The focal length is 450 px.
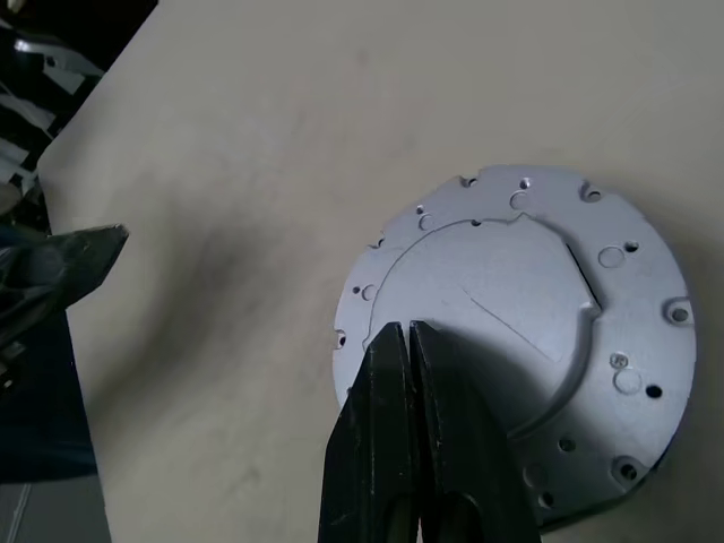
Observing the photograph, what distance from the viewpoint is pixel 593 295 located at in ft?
0.28

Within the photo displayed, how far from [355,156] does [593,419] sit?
6.11 inches

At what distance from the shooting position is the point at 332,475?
62 millimetres

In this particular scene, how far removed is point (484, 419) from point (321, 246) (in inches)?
5.50

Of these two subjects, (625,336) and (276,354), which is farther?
(276,354)

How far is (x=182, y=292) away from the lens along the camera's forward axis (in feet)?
0.81

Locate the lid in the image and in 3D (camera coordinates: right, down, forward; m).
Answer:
(515, 338), at (0.032, 0.014, 0.090)

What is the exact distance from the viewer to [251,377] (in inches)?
7.73

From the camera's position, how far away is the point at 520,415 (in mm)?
83

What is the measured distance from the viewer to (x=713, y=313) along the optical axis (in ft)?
0.36

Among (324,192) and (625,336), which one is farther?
(324,192)

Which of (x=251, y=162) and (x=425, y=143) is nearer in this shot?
(x=425, y=143)

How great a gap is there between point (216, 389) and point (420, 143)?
0.14m

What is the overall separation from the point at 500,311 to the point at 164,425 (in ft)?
0.60

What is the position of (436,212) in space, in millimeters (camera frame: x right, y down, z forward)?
(21, -15, 116)

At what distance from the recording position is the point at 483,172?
11.4 centimetres

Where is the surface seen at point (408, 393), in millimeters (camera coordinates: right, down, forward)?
(9, 21, 76)

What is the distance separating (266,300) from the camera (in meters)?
0.21
